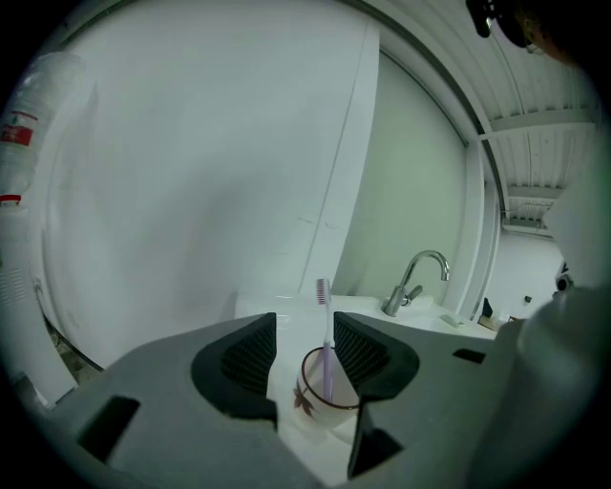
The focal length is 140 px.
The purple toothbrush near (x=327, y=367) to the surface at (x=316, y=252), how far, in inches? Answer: 10.7 in
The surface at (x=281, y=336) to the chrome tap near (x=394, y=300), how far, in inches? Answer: 15.9 in
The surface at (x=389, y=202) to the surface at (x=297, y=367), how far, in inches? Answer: 28.3 in
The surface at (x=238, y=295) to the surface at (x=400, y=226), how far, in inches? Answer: 30.2 in
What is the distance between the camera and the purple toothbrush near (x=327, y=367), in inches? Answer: 4.8 in
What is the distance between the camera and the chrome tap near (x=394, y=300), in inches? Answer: 17.2 in
